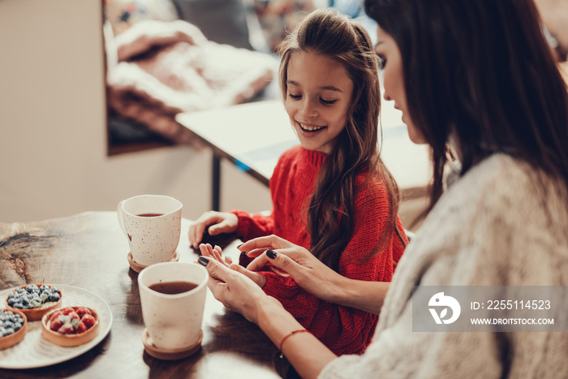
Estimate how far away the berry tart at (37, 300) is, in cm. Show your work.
Edge pixels: (5, 304), (61, 301)
True size ≈ 9.3 cm
Apparent size = √((61 − 5)² + (304 − 301)²) = 56 px
Focal length ≈ 510 px
Depth = focal length × true size ÷ apparent size = 510 × 9.3 ÷ 56 = 84.7 cm
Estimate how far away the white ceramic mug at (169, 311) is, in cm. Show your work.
Edge pixels: (172, 262), (172, 351)
True size ≈ 13.0 cm
Apparent size = 351 − 262 = 89 px
Depth = focal length × true size ÷ apparent size = 510 × 13.0 ÷ 89 = 74.5 cm
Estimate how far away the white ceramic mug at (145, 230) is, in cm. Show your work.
Edge pixels: (145, 194), (145, 267)
True size ≈ 13.9 cm
Apparent size = 267 − 194 = 73 px
Depth = focal length × true size ÷ apparent size = 510 × 13.9 ÷ 73 = 97.1 cm
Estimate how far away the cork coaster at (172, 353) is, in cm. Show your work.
Edge pixels: (141, 340), (202, 342)
True size ≈ 9.0 cm
Apparent size = √((202 − 141)² + (342 − 340)²) = 61 px
Depth = focal length × true size ÷ apparent size = 510 × 9.0 ÷ 61 = 75.2 cm
